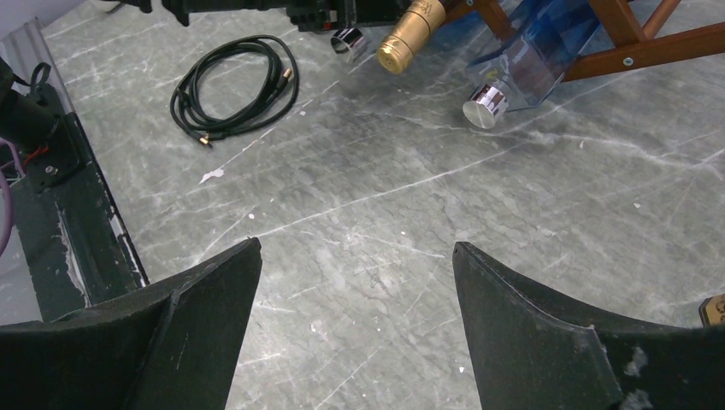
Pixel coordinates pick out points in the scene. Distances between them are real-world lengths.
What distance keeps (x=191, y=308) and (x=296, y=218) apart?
312 mm

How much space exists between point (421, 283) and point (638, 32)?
28.0 centimetres

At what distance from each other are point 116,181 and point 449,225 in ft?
1.393

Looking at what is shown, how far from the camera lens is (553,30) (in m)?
0.324

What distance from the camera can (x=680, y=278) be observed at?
12.28 inches

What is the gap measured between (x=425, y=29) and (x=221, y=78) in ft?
1.078

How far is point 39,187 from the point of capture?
49.2 cm

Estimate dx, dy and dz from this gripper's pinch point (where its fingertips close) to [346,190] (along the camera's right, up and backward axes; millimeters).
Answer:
(-19, 33, -257)

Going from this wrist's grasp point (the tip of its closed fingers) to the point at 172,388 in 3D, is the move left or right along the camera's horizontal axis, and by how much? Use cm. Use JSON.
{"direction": "left", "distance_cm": 4.0}

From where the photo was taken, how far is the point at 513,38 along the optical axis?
323mm

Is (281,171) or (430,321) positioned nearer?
(430,321)

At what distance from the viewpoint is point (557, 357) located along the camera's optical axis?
0.067 m

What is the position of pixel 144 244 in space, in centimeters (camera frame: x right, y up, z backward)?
(-26.3, -4.8, -43.1)

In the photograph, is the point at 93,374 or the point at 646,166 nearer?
the point at 93,374

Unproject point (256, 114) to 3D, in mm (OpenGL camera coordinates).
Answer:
(-143, 112, -468)

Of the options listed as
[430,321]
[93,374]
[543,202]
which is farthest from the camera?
[543,202]

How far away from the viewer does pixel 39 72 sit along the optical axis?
593mm

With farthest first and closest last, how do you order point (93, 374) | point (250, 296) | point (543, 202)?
point (543, 202) → point (250, 296) → point (93, 374)

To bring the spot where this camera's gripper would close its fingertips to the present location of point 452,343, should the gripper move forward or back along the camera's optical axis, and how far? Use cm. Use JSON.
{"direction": "forward", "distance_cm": 17.7}

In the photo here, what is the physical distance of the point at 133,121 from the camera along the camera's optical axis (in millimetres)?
514

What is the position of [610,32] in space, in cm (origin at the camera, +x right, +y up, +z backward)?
(20.4, 14.5, -31.1)

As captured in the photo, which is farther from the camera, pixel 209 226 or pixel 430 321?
pixel 209 226

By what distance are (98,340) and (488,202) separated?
350 mm

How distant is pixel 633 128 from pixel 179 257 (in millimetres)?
502

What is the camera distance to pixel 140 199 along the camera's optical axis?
0.458m

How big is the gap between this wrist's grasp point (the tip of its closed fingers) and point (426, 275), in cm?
21.9

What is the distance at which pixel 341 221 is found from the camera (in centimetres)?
39.3
